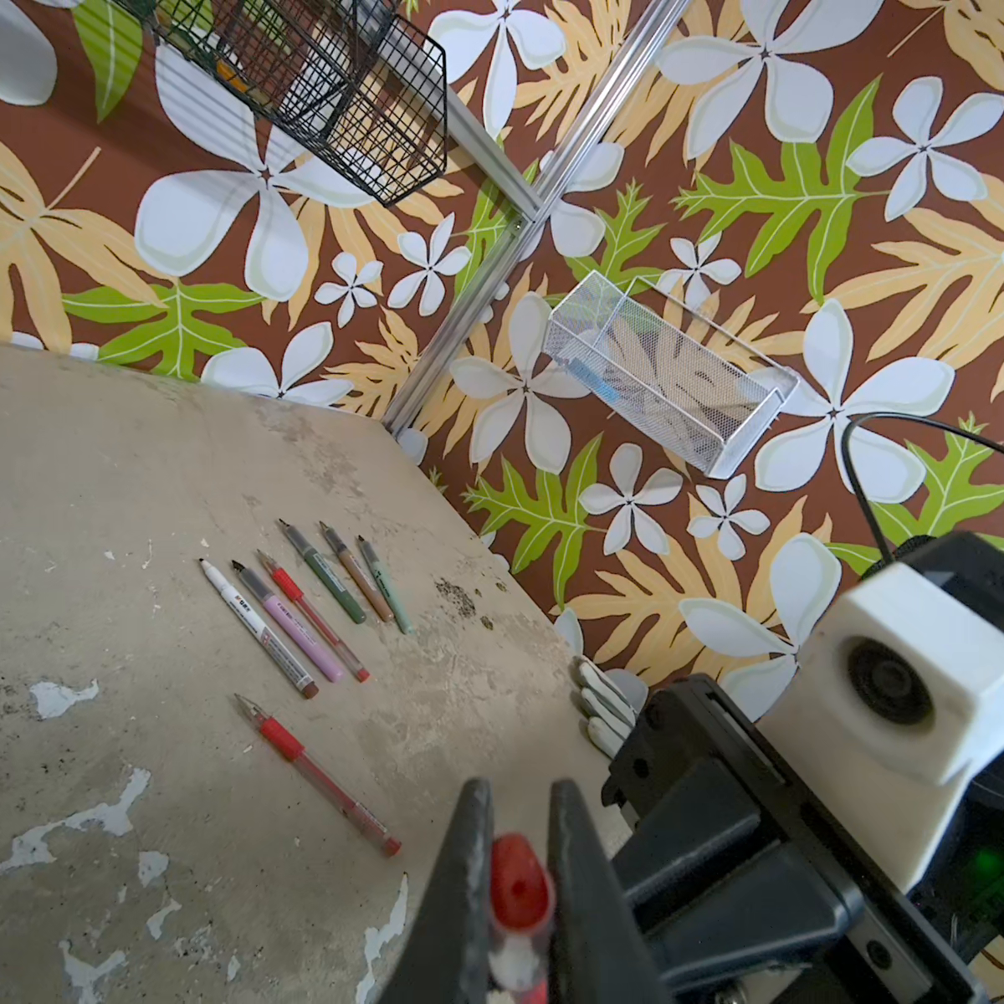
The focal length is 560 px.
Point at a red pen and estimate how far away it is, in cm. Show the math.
Pixel: (283, 740)
Opposite edges: (237, 695), (396, 853)
Span in the image = √((396 - 237)² + (853 - 695)²) = 224 px
Actual span ≈ 13.7 cm
Distance from the camera = focal length · actual span / span in the image = 560 · 13.7 / 224 = 34.2 cm
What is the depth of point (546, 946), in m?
0.070
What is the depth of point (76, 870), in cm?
24.8
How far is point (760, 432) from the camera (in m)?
0.675
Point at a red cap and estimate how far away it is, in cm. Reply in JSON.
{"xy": [523, 890], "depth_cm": 7.3}
